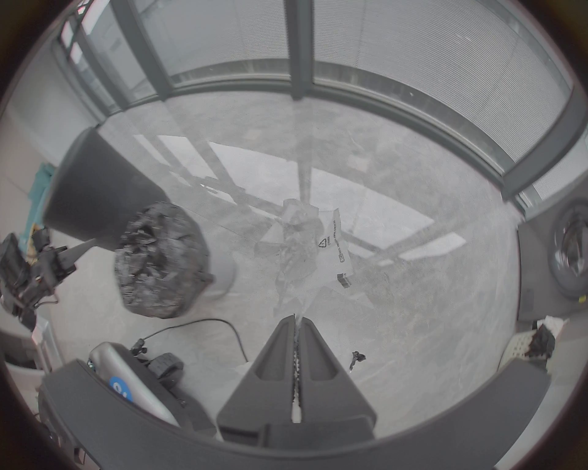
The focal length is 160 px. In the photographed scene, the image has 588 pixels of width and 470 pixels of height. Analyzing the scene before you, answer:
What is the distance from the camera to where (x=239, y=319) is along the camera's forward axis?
0.435 meters

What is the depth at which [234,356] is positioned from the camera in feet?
1.302

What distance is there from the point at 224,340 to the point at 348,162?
0.779m

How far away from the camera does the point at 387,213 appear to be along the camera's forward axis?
512 millimetres

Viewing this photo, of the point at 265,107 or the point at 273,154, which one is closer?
the point at 273,154

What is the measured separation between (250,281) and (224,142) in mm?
672

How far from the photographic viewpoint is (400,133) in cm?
64.9

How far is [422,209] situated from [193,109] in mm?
1533

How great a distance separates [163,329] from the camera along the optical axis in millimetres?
423

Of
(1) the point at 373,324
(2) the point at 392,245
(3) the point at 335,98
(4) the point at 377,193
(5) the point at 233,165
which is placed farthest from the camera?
(3) the point at 335,98

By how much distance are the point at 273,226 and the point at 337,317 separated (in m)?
0.346

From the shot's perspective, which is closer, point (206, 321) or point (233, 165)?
point (206, 321)

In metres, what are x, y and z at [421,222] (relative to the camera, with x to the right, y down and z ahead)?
(0.480, -0.046, 0.494)

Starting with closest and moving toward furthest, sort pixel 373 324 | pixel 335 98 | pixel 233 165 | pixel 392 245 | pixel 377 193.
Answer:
pixel 373 324 → pixel 392 245 → pixel 377 193 → pixel 233 165 → pixel 335 98

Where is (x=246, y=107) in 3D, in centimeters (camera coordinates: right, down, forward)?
(-28.3, -76.7, 77.5)

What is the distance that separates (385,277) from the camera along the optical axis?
44.6 cm

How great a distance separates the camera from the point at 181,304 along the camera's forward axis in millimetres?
236

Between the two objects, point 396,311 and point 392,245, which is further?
point 392,245

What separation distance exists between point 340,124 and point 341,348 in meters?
0.923

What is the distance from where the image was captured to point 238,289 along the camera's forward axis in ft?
1.525

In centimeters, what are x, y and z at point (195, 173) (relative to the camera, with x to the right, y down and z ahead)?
(-45.1, -28.2, 62.8)

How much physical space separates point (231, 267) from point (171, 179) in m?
0.569

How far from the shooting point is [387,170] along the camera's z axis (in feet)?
1.872
